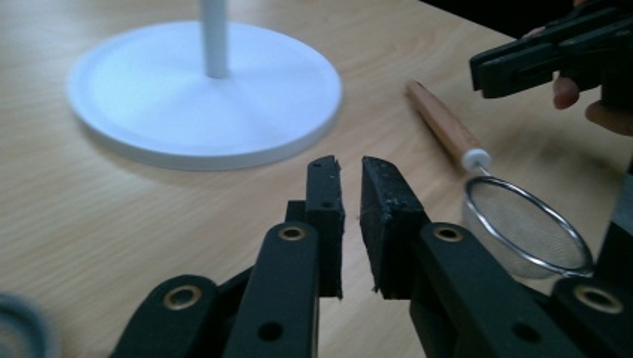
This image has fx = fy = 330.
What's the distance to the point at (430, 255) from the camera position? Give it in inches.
about 2.5 inches

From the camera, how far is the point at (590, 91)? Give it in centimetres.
about 35.7 centimetres

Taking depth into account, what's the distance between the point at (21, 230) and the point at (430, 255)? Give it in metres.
about 0.194 metres

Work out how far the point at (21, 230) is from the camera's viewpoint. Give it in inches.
about 6.3 inches

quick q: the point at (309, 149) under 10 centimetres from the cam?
no

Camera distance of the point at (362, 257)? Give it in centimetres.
about 17.5 centimetres

